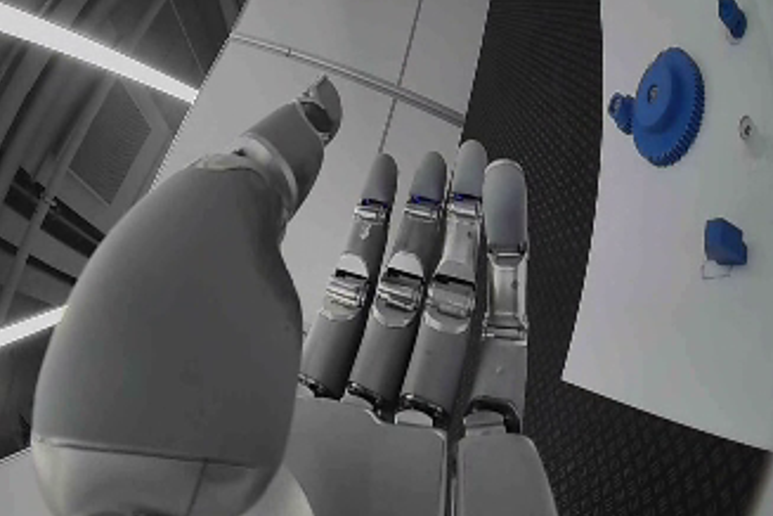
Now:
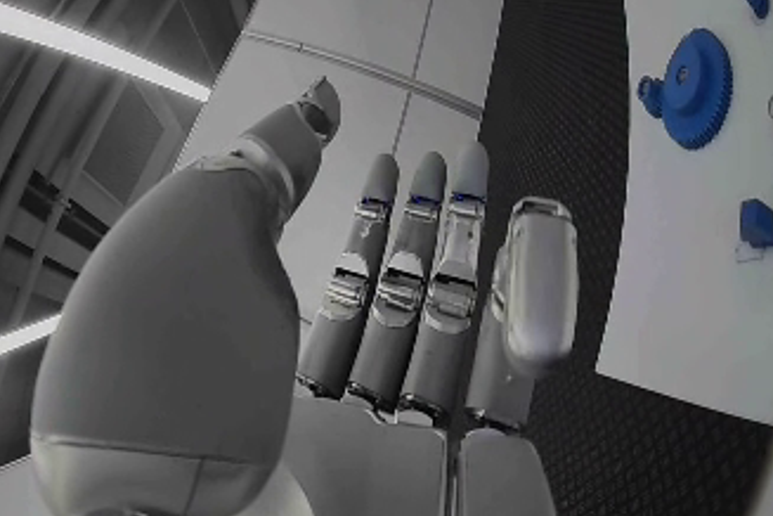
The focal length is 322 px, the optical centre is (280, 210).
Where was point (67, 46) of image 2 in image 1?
[56, 44]
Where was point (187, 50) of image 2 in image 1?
[175, 51]
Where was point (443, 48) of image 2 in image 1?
[429, 56]
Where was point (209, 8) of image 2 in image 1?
[198, 9]
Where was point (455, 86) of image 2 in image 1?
[439, 94]
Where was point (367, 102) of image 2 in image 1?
[355, 108]
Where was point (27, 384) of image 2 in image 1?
[11, 384]
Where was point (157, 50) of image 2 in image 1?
[145, 50]
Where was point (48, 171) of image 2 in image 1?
[33, 169]
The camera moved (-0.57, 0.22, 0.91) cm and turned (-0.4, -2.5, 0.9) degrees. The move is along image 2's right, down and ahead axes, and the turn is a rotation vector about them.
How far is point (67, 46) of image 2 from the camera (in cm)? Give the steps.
In image 1: (56, 44)
Lens distortion: too large to triangulate
Depth by eye ≈ 116.8 cm
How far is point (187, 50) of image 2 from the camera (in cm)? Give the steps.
In image 1: (175, 51)
Lens distortion: too large to triangulate
Depth by eye ≈ 277.7 cm
